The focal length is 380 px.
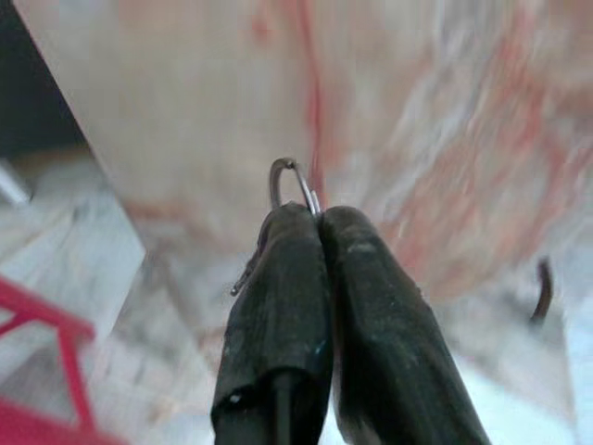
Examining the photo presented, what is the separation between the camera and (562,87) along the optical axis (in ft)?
1.005

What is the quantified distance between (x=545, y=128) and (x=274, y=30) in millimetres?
286

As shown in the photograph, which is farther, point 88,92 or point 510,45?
point 510,45

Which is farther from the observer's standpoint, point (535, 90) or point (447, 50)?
point (535, 90)

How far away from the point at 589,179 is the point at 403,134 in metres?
0.345

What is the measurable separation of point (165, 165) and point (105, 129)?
3.8 cm

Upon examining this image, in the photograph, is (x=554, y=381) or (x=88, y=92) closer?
(x=88, y=92)

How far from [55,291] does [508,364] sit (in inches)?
40.31

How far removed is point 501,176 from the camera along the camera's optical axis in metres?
0.373

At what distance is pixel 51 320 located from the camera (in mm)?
745

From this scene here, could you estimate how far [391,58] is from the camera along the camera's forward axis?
0.727 feet

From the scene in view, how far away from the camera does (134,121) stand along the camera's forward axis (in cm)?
19.2

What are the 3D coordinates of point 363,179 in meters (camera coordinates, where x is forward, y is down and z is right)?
(0.292, -0.031, 0.053)

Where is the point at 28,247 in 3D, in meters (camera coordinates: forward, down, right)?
(0.943, 0.075, -0.678)

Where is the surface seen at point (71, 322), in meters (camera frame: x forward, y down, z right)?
(0.786, 0.219, -0.473)

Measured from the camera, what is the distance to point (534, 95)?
300mm

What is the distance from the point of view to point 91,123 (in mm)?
184

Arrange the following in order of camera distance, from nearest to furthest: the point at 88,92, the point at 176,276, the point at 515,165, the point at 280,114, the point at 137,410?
the point at 88,92 → the point at 280,114 → the point at 176,276 → the point at 515,165 → the point at 137,410

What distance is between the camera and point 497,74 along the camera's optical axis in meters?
0.265

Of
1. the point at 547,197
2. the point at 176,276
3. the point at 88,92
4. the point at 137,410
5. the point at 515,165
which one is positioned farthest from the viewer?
the point at 137,410

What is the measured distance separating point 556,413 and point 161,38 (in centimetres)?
92.1

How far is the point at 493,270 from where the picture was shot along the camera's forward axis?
1.844ft

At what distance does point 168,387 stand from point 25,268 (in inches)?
19.17
